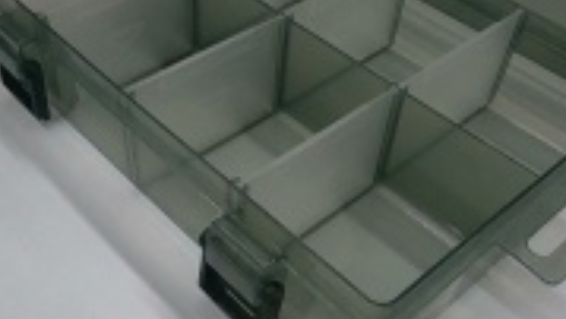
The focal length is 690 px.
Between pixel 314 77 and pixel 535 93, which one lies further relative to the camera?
pixel 535 93

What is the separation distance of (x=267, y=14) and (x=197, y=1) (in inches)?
1.52

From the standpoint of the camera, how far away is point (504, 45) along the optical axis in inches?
9.45

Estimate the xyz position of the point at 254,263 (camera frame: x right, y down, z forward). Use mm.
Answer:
(-7, 26, 167)

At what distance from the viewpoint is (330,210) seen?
0.219 metres

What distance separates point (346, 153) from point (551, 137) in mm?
93

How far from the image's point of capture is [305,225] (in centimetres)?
21.1

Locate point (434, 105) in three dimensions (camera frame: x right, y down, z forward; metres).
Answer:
(0.049, -0.017, 0.230)

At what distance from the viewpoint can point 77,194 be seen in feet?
0.727

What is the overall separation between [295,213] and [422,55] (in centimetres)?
11.1

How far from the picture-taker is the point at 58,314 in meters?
0.188

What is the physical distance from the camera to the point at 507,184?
19.1 cm

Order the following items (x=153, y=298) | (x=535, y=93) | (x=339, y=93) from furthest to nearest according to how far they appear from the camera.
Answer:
1. (x=535, y=93)
2. (x=339, y=93)
3. (x=153, y=298)

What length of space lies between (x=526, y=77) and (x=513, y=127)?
0.061 ft

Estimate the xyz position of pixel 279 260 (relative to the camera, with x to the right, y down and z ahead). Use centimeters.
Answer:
(-0.1, 2.5, 16.6)

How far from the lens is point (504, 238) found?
17.3 cm

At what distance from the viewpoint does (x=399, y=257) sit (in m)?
0.211

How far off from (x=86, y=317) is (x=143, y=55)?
11.1 cm

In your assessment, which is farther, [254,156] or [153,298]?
[254,156]

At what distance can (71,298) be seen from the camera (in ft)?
0.631

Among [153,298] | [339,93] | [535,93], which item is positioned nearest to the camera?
[153,298]

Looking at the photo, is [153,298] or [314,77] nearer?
[153,298]

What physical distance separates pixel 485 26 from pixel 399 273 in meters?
0.100
